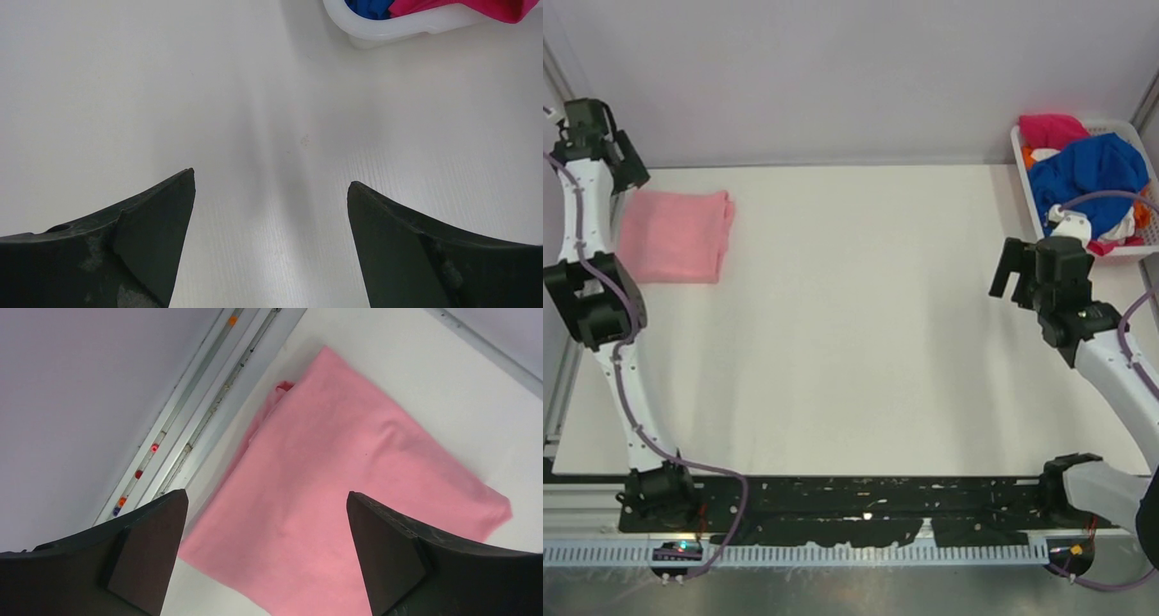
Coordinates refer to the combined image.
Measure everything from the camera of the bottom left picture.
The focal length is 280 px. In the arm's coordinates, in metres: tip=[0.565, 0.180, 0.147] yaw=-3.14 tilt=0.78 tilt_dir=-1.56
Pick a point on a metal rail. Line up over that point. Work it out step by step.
Metal rail: at (193, 431)
Spot straight below the gripper: (268, 469)
Gap right in the image: about -0.075 m
Gap up in the image: about 0.038 m
Image right, in the arm's axes = (cos(yaw), sin(yaw)) = (cos(-3.14), sin(-3.14)) = (-1.000, -0.002)
Image up, in the arm's axes = (-sin(yaw), cos(yaw)) = (0.002, -1.000)
Move = gap right * image right + gap up * image up = -0.075 * (-1.000, -0.002) + 0.038 * (0.002, -1.000) = (0.075, -0.038) m
Goal = tip + move = (0.565, 0.180) + (0.075, -0.038) = (0.640, 0.142) m
Distance to move = sqrt(0.075^2 + (-0.038)^2) = 0.084 m
Already lined up (within 0.02 m)? 0.084 >= 0.02, so no
